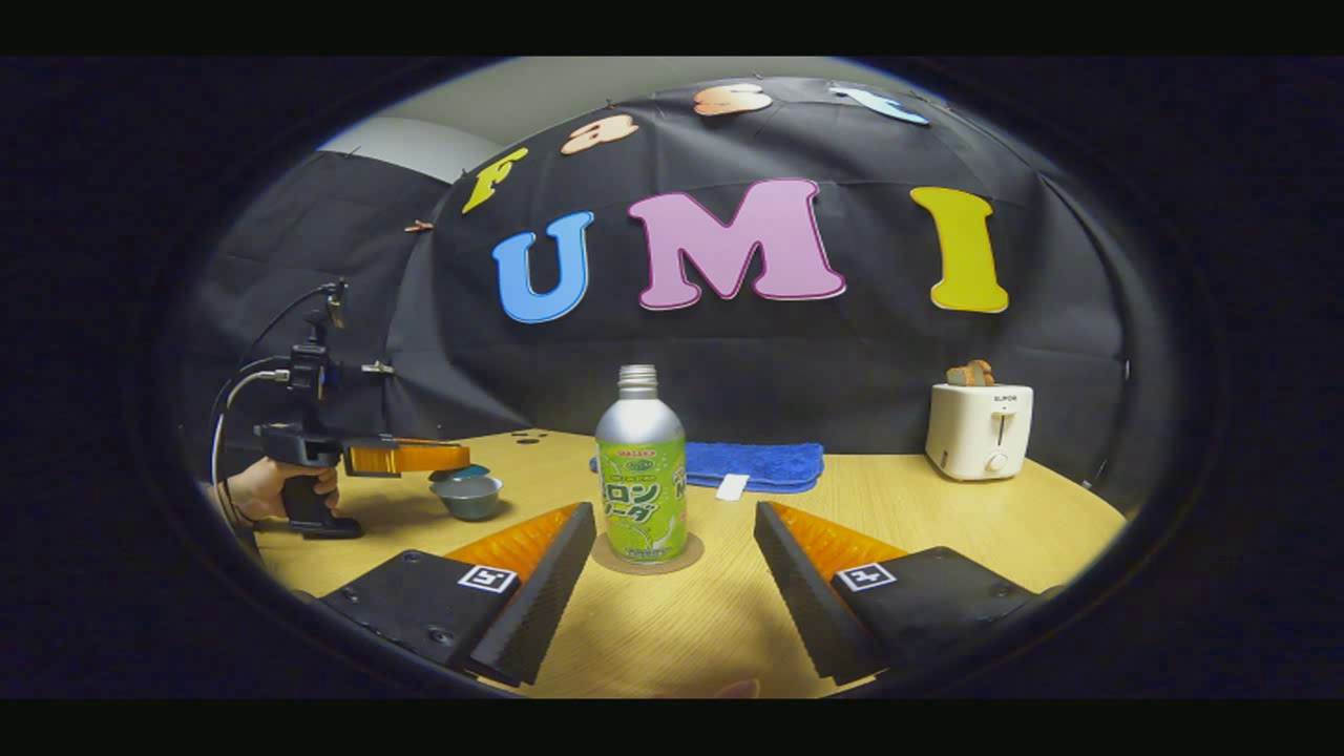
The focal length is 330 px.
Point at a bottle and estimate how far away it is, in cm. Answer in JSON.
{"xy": [642, 434], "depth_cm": 22.7}
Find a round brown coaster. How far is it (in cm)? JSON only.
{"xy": [604, 554], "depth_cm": 26.2}
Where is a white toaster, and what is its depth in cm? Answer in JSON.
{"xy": [959, 437], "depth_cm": 31.2}
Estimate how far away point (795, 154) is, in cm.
42.9
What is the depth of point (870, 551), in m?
0.09
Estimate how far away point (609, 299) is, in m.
0.62
